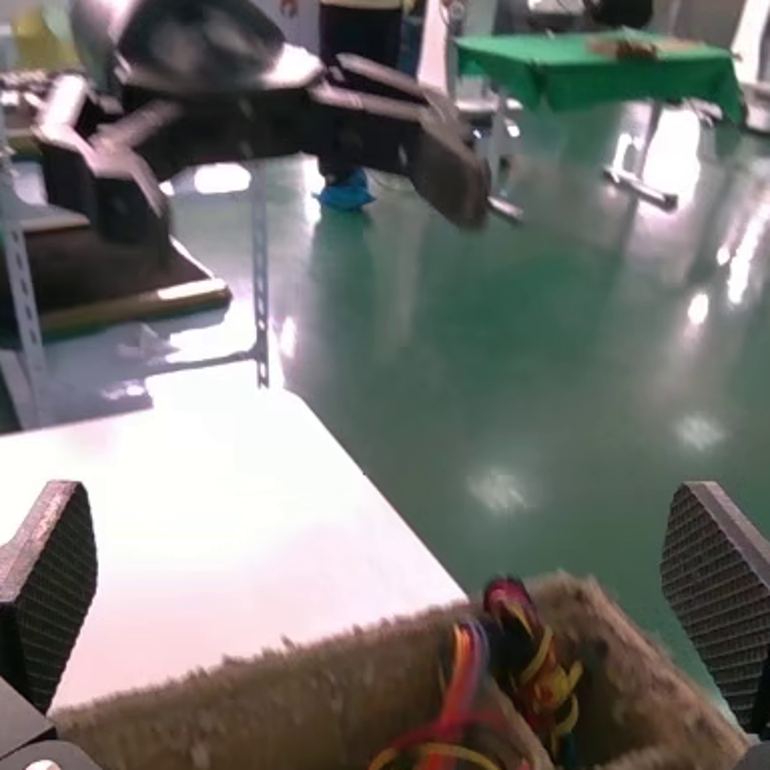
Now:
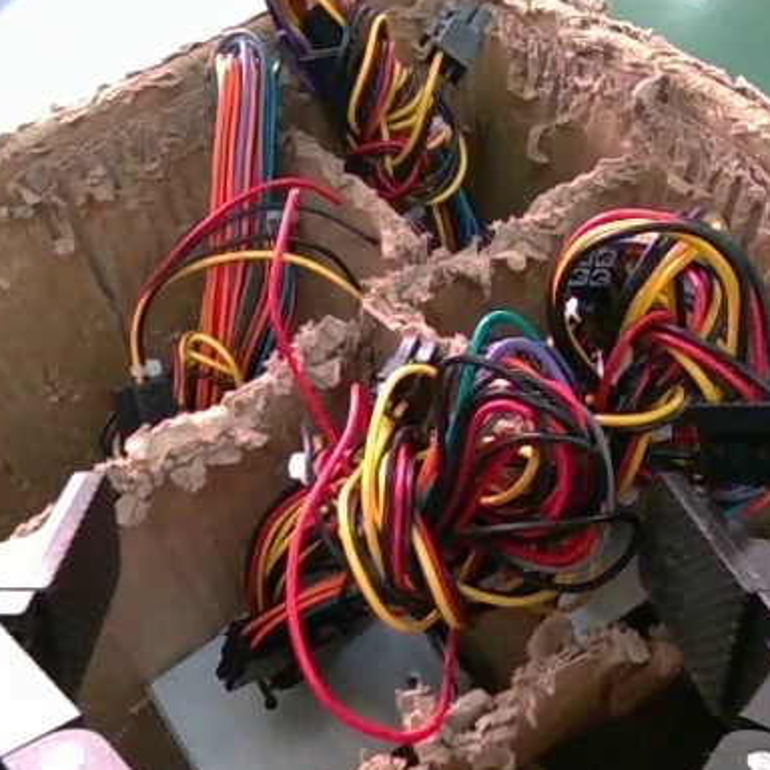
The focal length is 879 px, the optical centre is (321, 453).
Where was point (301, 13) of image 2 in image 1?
[506, 615]
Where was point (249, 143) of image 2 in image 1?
[472, 690]
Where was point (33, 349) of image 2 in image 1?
[290, 757]
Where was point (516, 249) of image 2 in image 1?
out of view
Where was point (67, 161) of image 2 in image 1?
[356, 661]
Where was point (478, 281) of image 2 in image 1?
out of view
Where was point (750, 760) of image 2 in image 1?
on the gripper
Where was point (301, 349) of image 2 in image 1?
out of view
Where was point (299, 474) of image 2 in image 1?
out of view
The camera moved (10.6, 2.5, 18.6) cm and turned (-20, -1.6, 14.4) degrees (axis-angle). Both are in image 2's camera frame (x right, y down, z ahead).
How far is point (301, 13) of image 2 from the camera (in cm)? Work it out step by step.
Same point in image 1: (506, 615)
Lens distortion: small
Without the rotation = (506, 615) rotated by (20, 1.6, -14.4) degrees = (529, 253)
Shift in y = 253 - 13 = 240 px
Pixels from centre = 253 - 453 = -200 px
Depth = (focal length * move down - pixels from centre * move ahead) / shift = (879 * 2.5 - (-200) * 18.6) / 240 = (2197.5 - (-3720)) / 240 = 5917.5 / 240 = 24.7 cm
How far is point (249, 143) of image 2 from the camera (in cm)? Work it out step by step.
Same point in image 1: (472, 690)
Lens distortion: small
Without the rotation = (472, 690) rotated by (20, 1.6, -14.4) degrees = (509, 334)
Shift in x = 509 - 249 = 260 px
Pixels from centre = 509 - 321 = 188 px
Depth = (focal length * move right - pixels from centre * move ahead) / shift = (879 * 10.6 - 188 * 18.6) / 260 = (9317.4 - 3496.8) / 260 = 5820.6 / 260 = 22.4 cm
